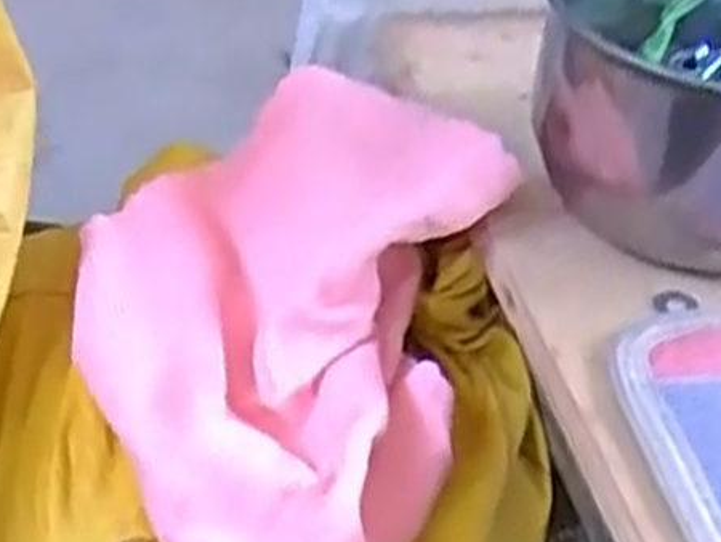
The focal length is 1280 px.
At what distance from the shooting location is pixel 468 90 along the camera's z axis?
0.68 metres

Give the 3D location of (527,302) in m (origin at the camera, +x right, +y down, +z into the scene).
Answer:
(0.068, 0.013, 0.528)

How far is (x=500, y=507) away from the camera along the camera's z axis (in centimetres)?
54.1

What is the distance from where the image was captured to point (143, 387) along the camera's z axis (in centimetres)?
52.3

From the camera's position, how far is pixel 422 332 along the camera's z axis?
0.61 m

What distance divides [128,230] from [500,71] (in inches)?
9.66

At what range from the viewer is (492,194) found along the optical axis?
1.793ft

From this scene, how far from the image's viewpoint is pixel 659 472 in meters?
0.44

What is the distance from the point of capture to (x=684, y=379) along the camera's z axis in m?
0.48

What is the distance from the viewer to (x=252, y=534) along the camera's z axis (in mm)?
476

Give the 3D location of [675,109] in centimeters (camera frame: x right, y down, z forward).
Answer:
(12.7, -6.4, 53.0)

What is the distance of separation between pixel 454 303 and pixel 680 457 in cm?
18.6

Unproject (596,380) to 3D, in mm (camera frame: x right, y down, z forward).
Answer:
(88, 41, 478)

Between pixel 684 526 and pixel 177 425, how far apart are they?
0.20 m

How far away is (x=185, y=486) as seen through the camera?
0.48 meters
